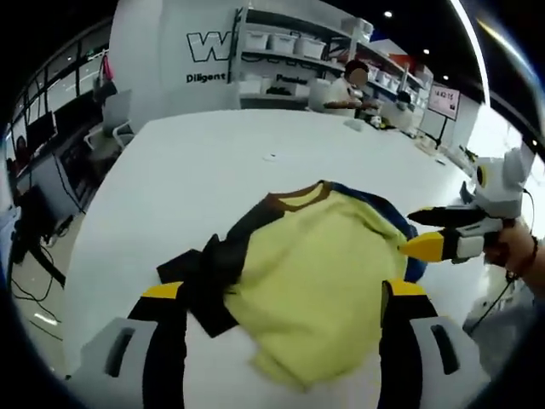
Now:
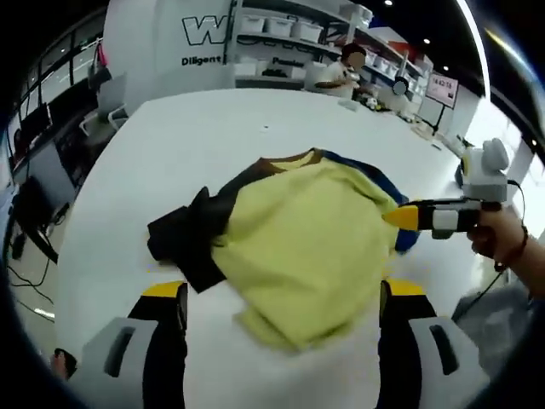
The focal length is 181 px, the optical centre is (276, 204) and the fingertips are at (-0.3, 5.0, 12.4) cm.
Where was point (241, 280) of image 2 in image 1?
[254, 326]
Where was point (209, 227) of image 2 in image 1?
[221, 276]
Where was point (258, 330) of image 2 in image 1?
[270, 371]
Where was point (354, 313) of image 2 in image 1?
[363, 355]
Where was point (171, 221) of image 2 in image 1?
[182, 267]
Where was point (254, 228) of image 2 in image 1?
[265, 274]
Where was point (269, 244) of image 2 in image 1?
[280, 289]
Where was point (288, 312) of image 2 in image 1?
[299, 355]
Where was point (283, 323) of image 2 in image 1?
[293, 365]
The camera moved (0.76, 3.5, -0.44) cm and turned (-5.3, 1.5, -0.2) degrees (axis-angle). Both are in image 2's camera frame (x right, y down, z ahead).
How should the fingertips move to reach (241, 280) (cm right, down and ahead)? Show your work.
Match in image 1: (254, 326)
Lens distortion: too large to triangulate
Depth by eye ≈ 17.0 cm
Right of the camera ≈ -3.6 cm
Down from the camera ≈ 7.8 cm
From the fingertips = (right, down, depth) - fingertips = (-3.6, 7.8, 17.0) - (-0.3, 5.0, 12.4) = (-3.3, 2.8, 4.6) cm
Between the fingers? no
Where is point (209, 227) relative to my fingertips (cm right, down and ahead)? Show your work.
Match in image 1: (221, 276)
Lens distortion: too large to triangulate
Depth by eye ≈ 17.3 cm
Right of the camera ≈ -6.8 cm
Down from the camera ≈ 2.4 cm
From the fingertips = (right, down, depth) - fingertips = (-6.8, 2.4, 17.3) - (-0.3, 5.0, 12.4) = (-6.5, -2.6, 4.9) cm
Between the fingers? no
